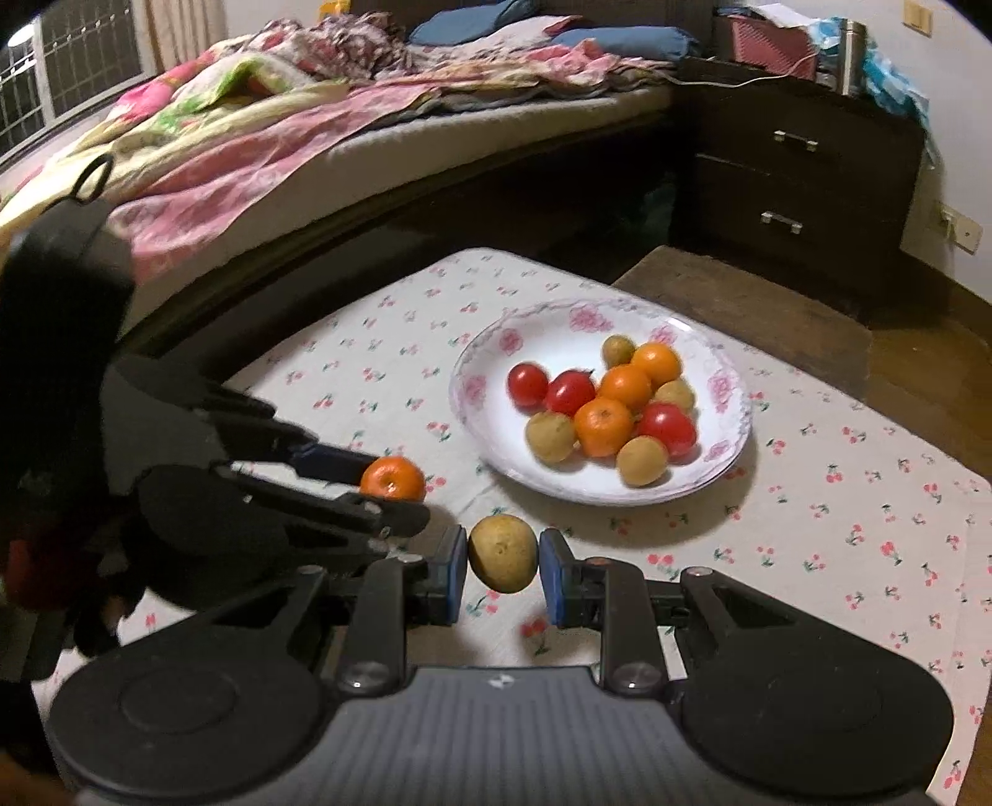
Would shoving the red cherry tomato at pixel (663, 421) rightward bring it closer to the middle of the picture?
no
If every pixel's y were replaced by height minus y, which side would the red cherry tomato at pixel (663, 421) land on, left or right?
right
